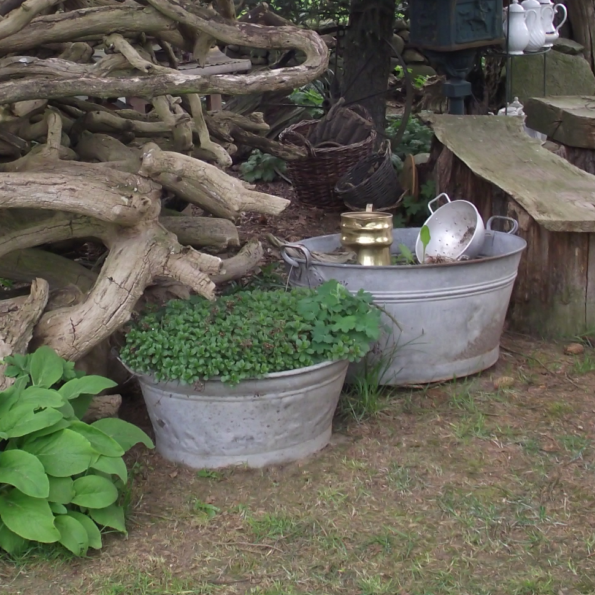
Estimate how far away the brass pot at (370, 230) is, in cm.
406.2
